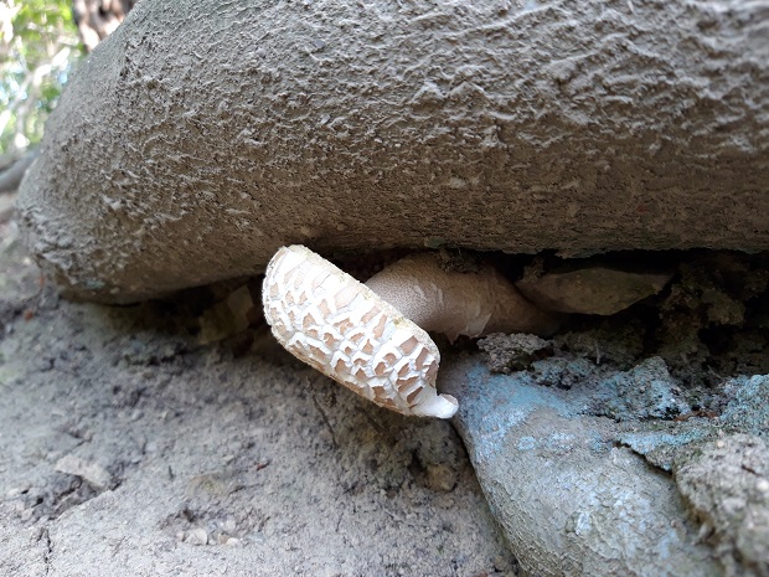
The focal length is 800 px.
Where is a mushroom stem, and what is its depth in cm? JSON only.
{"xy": [458, 300], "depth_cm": 31.1}
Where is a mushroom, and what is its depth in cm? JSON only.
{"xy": [386, 322], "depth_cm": 26.8}
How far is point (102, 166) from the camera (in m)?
0.321
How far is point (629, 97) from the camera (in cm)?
22.7
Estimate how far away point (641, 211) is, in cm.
25.5
